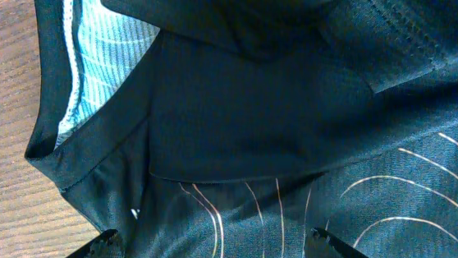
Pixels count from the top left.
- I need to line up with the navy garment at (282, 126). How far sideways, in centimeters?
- Right by 2.6cm
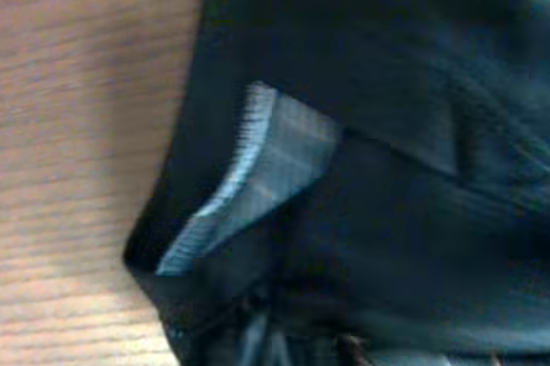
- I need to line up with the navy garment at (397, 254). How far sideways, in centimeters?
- Right by 3.0cm
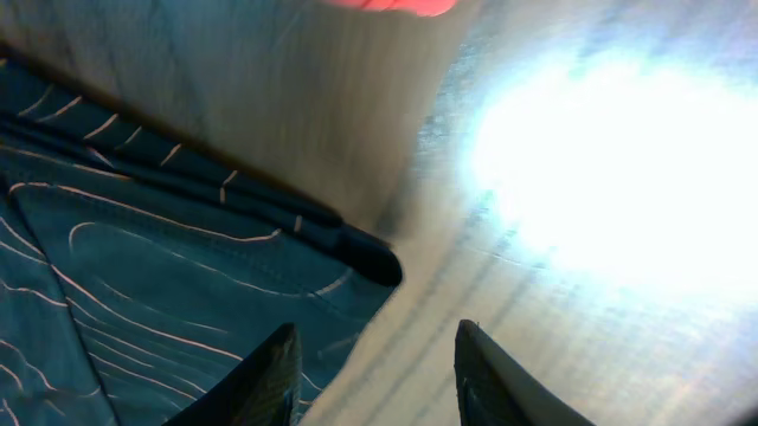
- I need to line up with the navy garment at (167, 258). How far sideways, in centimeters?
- Left by 6.8cm
